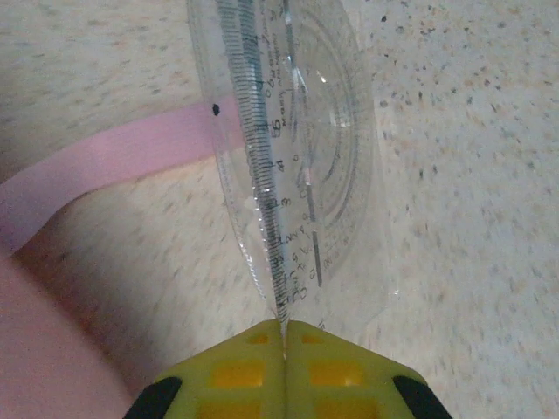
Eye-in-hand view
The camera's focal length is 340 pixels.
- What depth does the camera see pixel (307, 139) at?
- Pixel (307, 139) sits about 6.1 in away.
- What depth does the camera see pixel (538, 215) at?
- Pixel (538, 215) sits about 6.6 in away.
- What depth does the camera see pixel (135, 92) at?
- Pixel (135, 92) sits about 6.9 in away.
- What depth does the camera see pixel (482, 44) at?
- Pixel (482, 44) sits about 6.3 in away.
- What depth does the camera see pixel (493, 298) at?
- Pixel (493, 298) sits about 6.8 in away.
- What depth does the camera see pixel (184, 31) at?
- Pixel (184, 31) sits about 6.7 in away.
